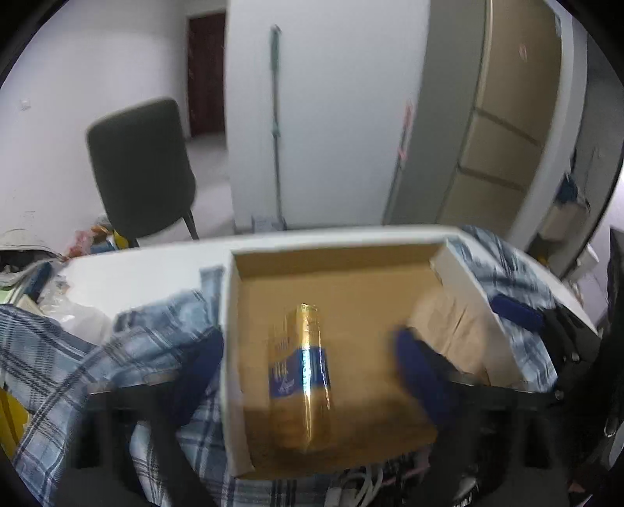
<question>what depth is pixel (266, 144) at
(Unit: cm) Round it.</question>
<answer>108 centimetres.</answer>
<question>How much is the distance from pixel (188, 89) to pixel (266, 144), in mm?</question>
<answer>2985 millimetres.</answer>
